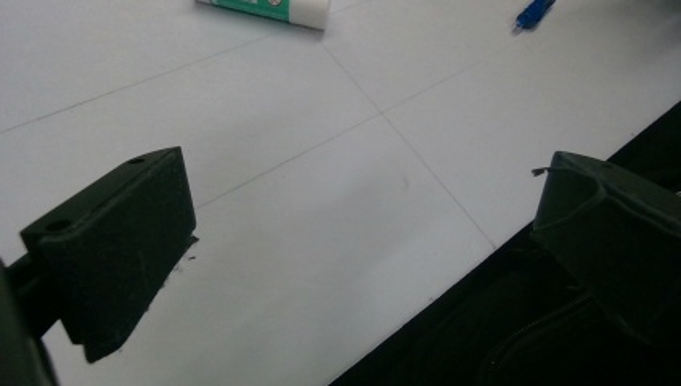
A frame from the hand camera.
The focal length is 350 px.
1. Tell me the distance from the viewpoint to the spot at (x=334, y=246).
About 18.3 cm.
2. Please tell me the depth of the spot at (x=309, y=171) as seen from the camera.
About 20.0 cm.
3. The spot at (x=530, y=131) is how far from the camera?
About 23.7 cm.
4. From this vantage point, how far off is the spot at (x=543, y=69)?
About 26.5 cm.
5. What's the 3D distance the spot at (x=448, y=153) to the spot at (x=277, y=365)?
About 15.4 cm.
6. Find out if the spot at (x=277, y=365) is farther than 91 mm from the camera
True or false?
True.
